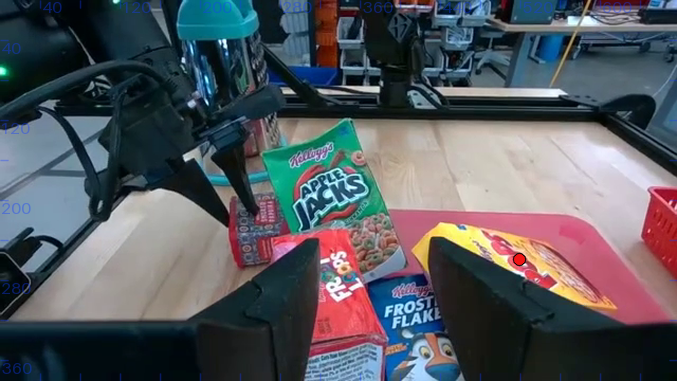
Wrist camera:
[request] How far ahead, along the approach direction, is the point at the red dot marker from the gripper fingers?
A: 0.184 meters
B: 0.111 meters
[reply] B
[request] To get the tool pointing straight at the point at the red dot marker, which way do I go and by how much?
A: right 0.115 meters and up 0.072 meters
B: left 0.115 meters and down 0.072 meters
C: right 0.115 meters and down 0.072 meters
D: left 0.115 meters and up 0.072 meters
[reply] C
